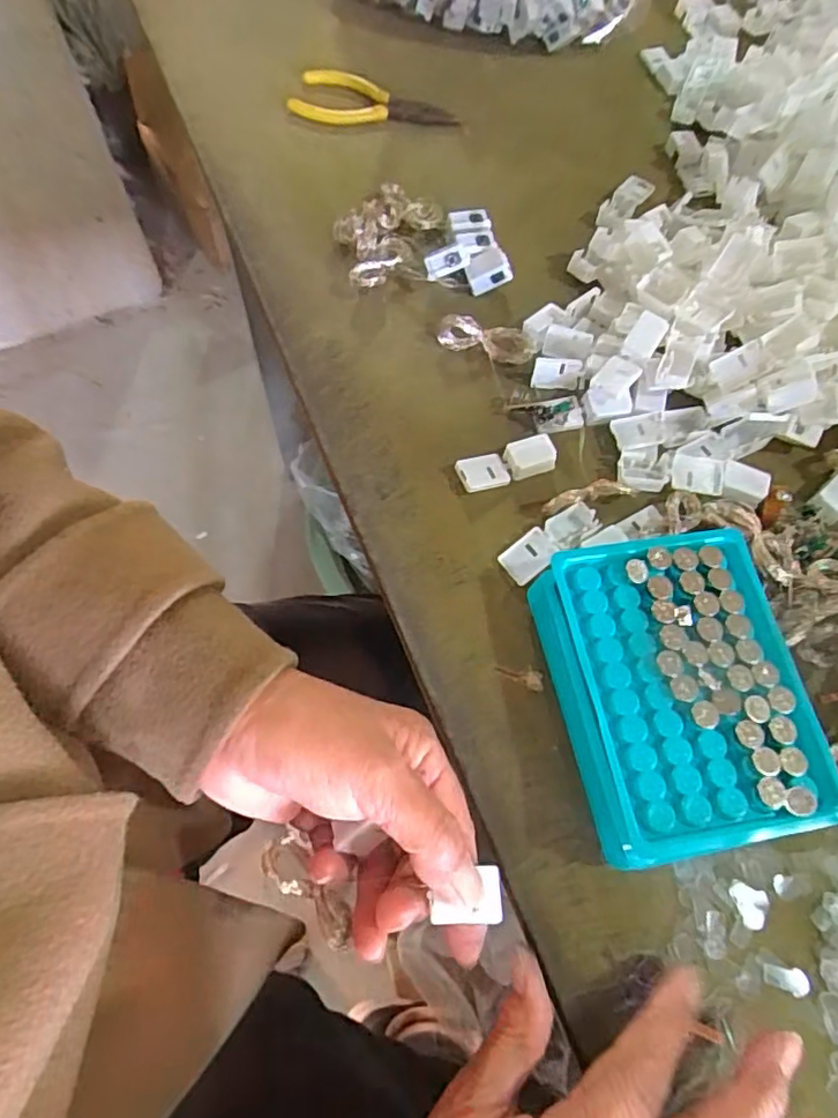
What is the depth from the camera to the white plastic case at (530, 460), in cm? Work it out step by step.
Edge pixels: (506, 465), (556, 449)
Real size across the view ≈ 2.8 cm
Size in the image = √((556 - 506)² + (465 - 449)²) = 52 px
Focal length ≈ 650 px
Depth = focal length · real size / size in the image = 650 · 2.8 / 52 = 35.0 cm
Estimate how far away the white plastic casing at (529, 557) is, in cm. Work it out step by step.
Edge pixels: (507, 574), (549, 539)
Real size across the view ≈ 2.8 cm
Size in the image = √((549 - 507)² + (574 - 539)²) = 55 px
Depth = focal length · real size / size in the image = 650 · 2.8 / 55 = 33.1 cm
